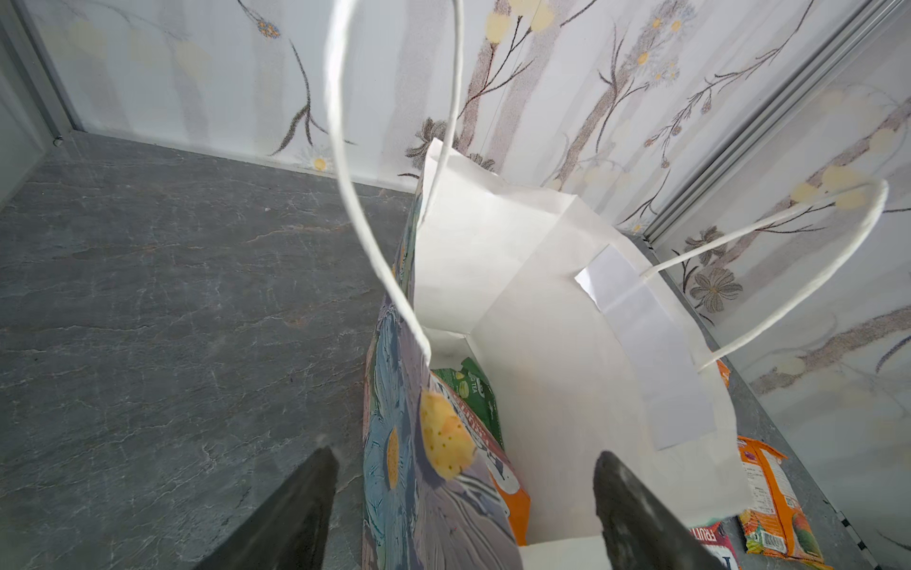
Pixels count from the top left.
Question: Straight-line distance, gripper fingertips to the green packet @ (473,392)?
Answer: 0.27 m

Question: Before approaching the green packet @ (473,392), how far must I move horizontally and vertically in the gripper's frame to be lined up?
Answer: 0.01 m right, 0.17 m down

